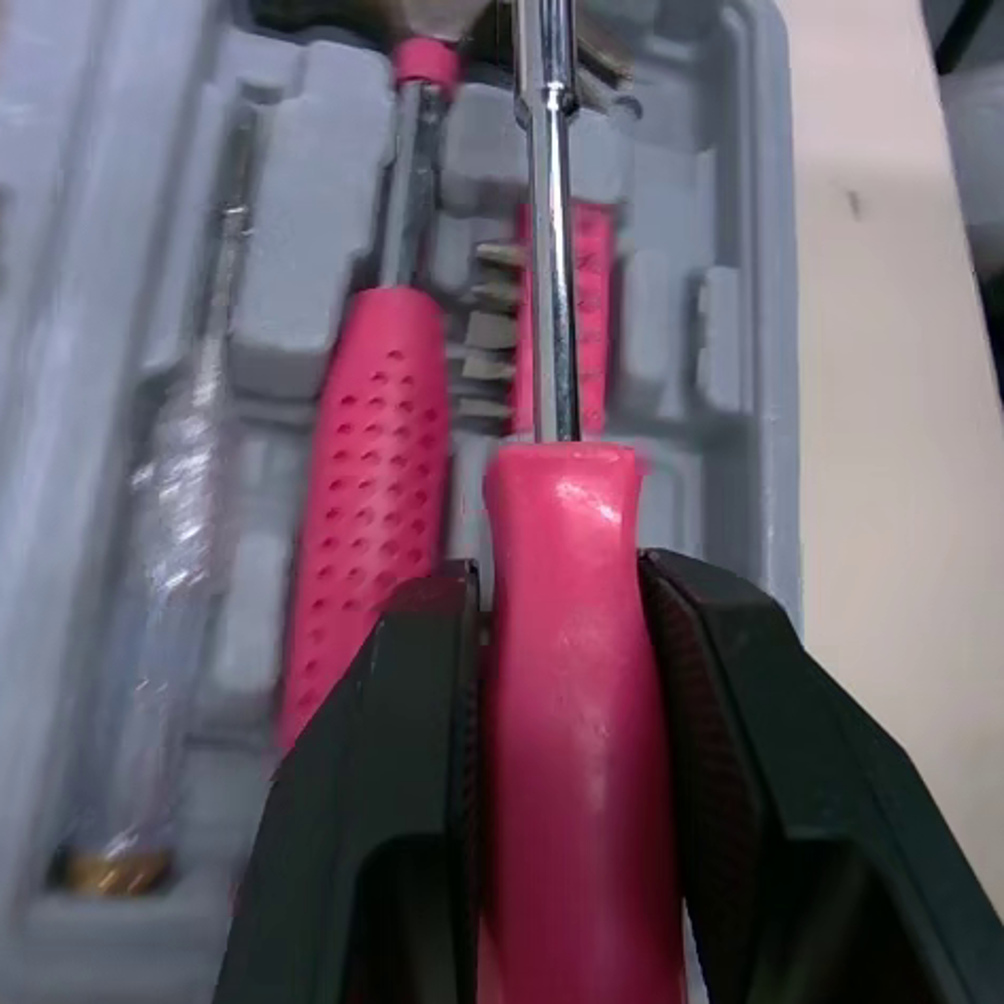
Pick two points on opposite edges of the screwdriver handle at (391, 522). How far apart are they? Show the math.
Real span: about 2.0 cm
Endpoints: (307, 513), (440, 528)
Span in pixels = sqrt((440 - 307)^2 + (528 - 513)^2) = 134 px
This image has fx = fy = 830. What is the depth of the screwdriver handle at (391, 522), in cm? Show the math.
Depth = focal length * real span / span in pixels = 830 * 2.0 / 134 = 12.4 cm
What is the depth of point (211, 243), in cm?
12.6
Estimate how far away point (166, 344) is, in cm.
12.0
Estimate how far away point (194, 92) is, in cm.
13.0
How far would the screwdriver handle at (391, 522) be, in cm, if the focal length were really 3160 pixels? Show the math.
Depth = focal length * real span / span in pixels = 3160 * 2.0 / 134 = 47.2 cm
